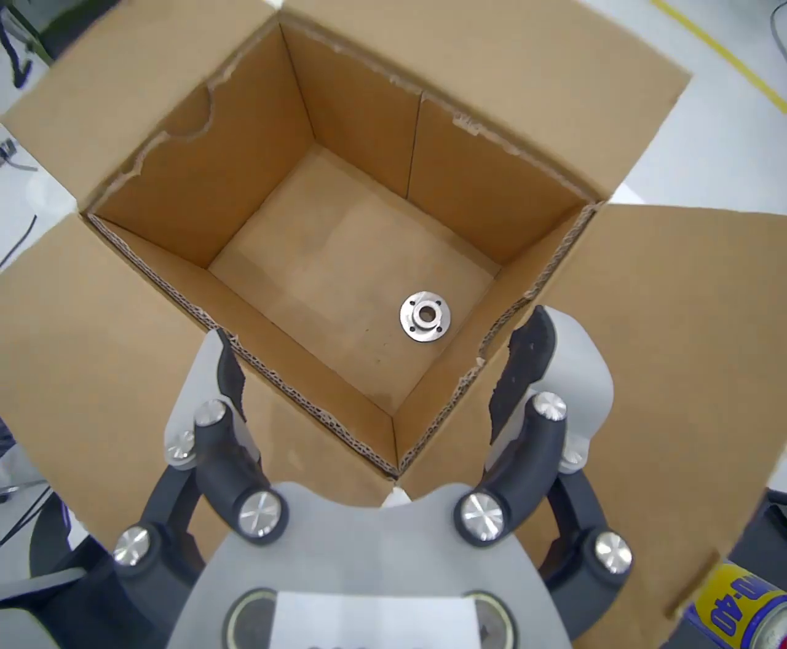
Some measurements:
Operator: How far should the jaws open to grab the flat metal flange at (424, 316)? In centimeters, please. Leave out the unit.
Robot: 5.8
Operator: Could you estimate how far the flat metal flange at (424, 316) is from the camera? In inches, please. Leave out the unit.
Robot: 13.4
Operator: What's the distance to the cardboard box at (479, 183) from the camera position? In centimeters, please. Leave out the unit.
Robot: 25.3
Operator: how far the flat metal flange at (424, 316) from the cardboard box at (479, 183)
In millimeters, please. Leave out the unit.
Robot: 151
